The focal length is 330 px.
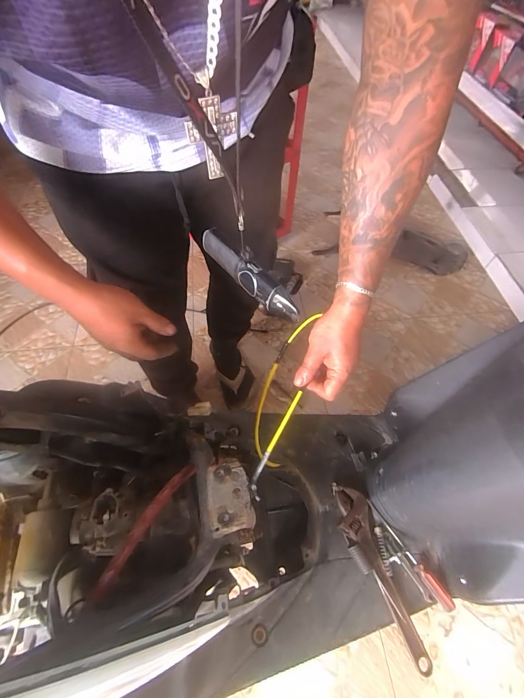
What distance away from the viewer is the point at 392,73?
28.5cm

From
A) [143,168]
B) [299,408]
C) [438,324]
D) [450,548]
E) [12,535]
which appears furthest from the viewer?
[438,324]

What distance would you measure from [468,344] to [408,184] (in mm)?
1008

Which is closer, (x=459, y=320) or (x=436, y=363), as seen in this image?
(x=436, y=363)

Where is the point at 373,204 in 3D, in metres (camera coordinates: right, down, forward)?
(0.118, -0.152, 0.348)

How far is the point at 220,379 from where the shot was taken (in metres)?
1.01

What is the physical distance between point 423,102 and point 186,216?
1.056 feet

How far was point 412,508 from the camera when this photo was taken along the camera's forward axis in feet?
1.85

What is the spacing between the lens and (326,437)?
0.73 m

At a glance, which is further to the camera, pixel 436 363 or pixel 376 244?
pixel 436 363

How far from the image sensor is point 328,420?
0.75 metres

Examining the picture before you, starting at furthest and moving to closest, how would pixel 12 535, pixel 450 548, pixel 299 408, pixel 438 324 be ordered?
pixel 438 324
pixel 299 408
pixel 450 548
pixel 12 535

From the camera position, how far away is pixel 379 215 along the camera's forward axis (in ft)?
1.16

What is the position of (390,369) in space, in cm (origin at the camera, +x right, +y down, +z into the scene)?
(42.1, 6.7, 107.8)

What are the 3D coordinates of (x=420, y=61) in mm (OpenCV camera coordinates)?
(128, -233, 267)

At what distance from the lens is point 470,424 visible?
0.47m

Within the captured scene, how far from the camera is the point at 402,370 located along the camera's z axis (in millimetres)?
1079

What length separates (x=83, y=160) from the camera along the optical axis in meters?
0.40

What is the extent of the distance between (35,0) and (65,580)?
549 mm

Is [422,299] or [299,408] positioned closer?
[299,408]

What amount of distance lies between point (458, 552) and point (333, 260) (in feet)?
3.46

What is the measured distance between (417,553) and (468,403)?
31.5 cm

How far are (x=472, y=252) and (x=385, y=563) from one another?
4.232ft
